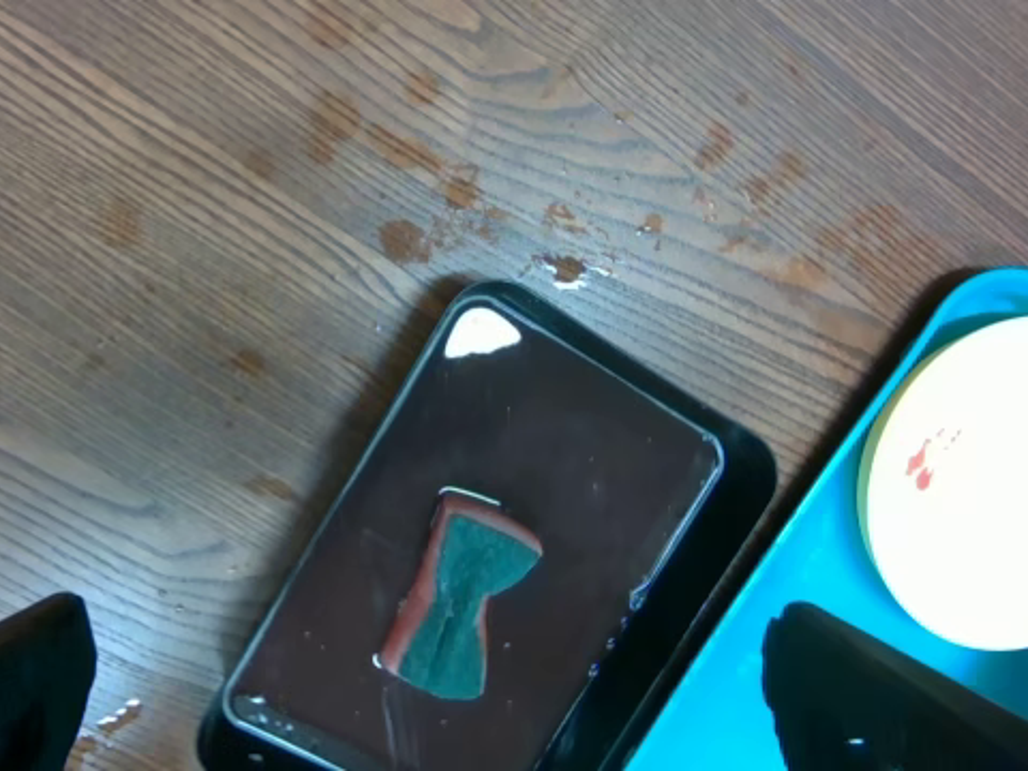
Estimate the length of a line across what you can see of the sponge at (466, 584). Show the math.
Actual size ≈ 9.6 cm
Opposite edges: (422, 688), (498, 510)
Apparent size = √((498 − 422)² + (688 − 510)²) = 194 px
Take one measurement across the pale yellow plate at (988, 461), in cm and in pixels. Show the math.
Actual size ≈ 18.6 cm
Opposite edges: (986, 328), (986, 647)
Apparent size = 647 − 328 = 319 px
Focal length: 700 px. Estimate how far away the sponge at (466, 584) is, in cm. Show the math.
Distance from the camera = focal length × actual size / apparent size = 700 × 9.6 / 194 = 34.6 cm
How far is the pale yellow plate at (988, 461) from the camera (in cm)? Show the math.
Distance from the camera = focal length × actual size / apparent size = 700 × 18.6 / 319 = 40.8 cm
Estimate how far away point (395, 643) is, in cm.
35.1
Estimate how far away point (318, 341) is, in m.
0.34
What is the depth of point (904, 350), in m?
0.38
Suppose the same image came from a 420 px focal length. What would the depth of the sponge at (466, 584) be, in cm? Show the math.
Distance from the camera = focal length × actual size / apparent size = 420 × 9.6 / 194 = 20.8 cm
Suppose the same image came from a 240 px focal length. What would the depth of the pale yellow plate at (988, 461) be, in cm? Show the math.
Distance from the camera = focal length × actual size / apparent size = 240 × 18.6 / 319 = 14.0 cm
